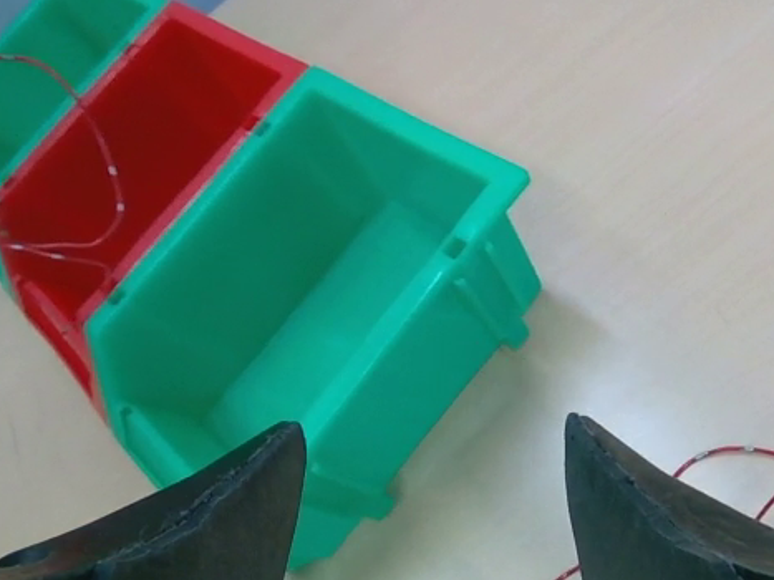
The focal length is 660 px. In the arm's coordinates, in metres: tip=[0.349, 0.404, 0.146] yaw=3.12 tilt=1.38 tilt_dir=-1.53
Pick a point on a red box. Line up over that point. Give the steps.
Red box: pixel (193, 87)
Spot straight below the gripper: (542, 537)
Error right in the picture ≈ -0.155 m
Error up in the picture ≈ 0.234 m
Picture right, in the arm's axes = (cos(yaw), sin(yaw)) = (cos(3.12), sin(3.12)) = (-1.000, 0.022)
Picture up, in the arm's axes = (-sin(yaw), cos(yaw)) = (-0.022, -1.000)
Move = error right × picture right + error up × picture up = -0.155 × (-1.000, 0.022) + 0.234 × (-0.022, -1.000) = (0.150, -0.237) m
Goal = tip + move = (0.349, 0.404) + (0.150, -0.237) = (0.499, 0.167) m
Length of the move = √(0.150² + (-0.237)²) = 0.280 m
Lined up to begin with (within 0.02 m)? 0.280 ≥ 0.02, so no
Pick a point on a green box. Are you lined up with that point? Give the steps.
Green box: pixel (347, 274)
Spot straight below the gripper: (542, 537)
Error right in the picture ≈ -0.084 m
Error up in the picture ≈ 0.131 m
Picture right, in the arm's axes = (cos(yaw), sin(yaw)) = (cos(3.12), sin(3.12)) = (-1.000, 0.022)
Picture up, in the arm's axes = (-sin(yaw), cos(yaw)) = (-0.022, -1.000)
Move = error right × picture right + error up × picture up = -0.084 × (-1.000, 0.022) + 0.131 × (-0.022, -1.000) = (0.081, -0.133) m
Goal = tip + move = (0.349, 0.404) + (0.081, -0.133) = (0.430, 0.271) m
Length of the move = √(0.081² + (-0.133)²) = 0.156 m
Lined up (within 0.02 m)? 0.156 ≥ 0.02, so no
